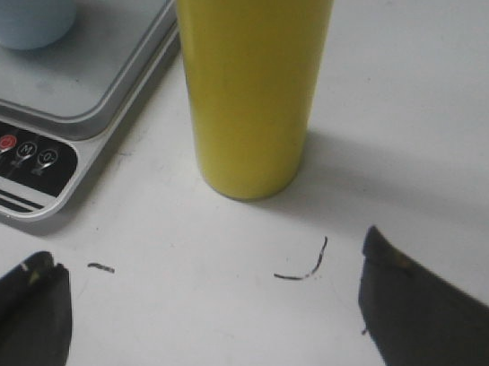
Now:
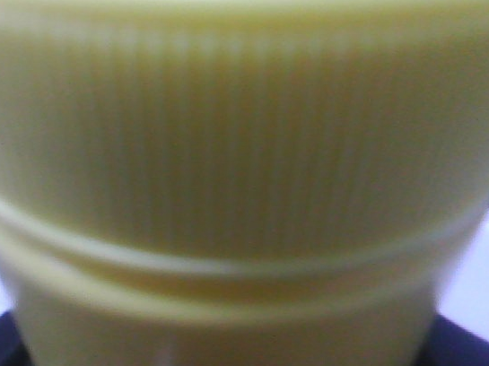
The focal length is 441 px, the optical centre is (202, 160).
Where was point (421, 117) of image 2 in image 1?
out of view
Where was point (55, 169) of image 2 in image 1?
out of view
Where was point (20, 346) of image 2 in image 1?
on the gripper
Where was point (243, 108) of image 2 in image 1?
out of view
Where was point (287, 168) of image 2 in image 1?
out of view
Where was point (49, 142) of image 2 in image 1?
out of view
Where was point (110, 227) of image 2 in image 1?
out of view
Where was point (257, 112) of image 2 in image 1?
out of view
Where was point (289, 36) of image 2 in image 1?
out of view
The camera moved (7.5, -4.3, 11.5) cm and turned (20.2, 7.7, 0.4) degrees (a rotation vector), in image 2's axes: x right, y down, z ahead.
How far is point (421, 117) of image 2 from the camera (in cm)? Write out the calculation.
Match in image 1: out of view, so can't triangulate
Estimated depth ≈ 8.1 cm
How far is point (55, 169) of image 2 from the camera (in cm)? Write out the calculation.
Match in image 1: out of view, so can't triangulate
Estimated depth ≈ 8.6 cm
